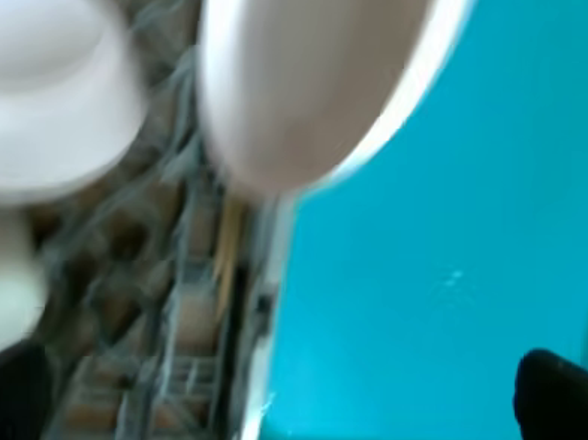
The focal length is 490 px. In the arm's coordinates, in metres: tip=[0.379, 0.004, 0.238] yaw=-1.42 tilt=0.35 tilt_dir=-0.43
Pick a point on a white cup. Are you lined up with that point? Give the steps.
White cup: pixel (9, 92)
Where the gripper would land: (214, 188)
Error right in the picture ≈ -0.085 m
Error up in the picture ≈ 0.058 m
Picture right, in the arm's axes = (cos(yaw), sin(yaw)) = (cos(-1.42), sin(-1.42)) = (0.150, -0.989)
Picture up, in the arm's axes = (-sin(yaw), cos(yaw)) = (0.989, 0.150)
Move = error right · picture right + error up · picture up = -0.085 · (0.150, -0.989) + 0.058 · (0.989, 0.150) = (0.045, 0.093) m
New position = tip + move = (0.379, 0.004) + (0.045, 0.093) = (0.424, 0.097) m
Length of the move = √(0.045² + 0.093²) = 0.103 m
Lined up (within 0.02 m)? 0.103 ≥ 0.02, so no
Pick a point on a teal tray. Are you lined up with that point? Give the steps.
Teal tray: pixel (466, 252)
Where the gripper would land: (214, 188)
Error right in the picture ≈ 0.193 m
Error up in the picture ≈ -0.055 m
Picture right, in the arm's axes = (cos(yaw), sin(yaw)) = (cos(-1.42), sin(-1.42)) = (0.150, -0.989)
Picture up, in the arm's axes = (-sin(yaw), cos(yaw)) = (0.989, 0.150)
Move = error right · picture right + error up · picture up = 0.193 · (0.150, -0.989) + (-0.055) · (0.989, 0.150) = (-0.025, -0.199) m
New position = tip + move = (0.379, 0.004) + (-0.025, -0.199) = (0.354, -0.195) m
Length of the move = √((-0.025)² + (-0.199)²) = 0.201 m
Lined up (within 0.02 m)? 0.201 ≥ 0.02, so no
